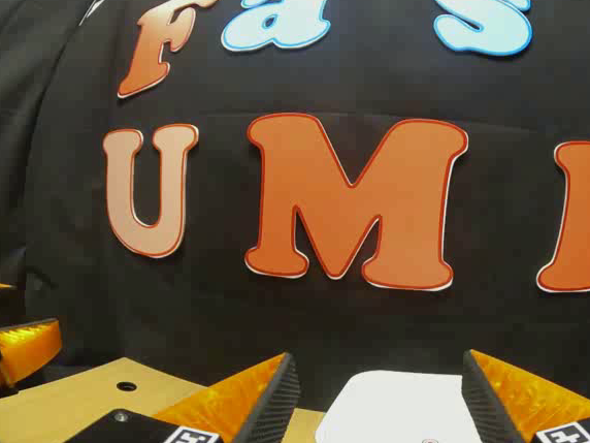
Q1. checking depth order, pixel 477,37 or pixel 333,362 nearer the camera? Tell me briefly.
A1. Pixel 477,37, I think.

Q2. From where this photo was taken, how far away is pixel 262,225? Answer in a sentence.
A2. Its depth is about 22.4 inches.

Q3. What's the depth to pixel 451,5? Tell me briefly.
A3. Depth: 16.9 inches.

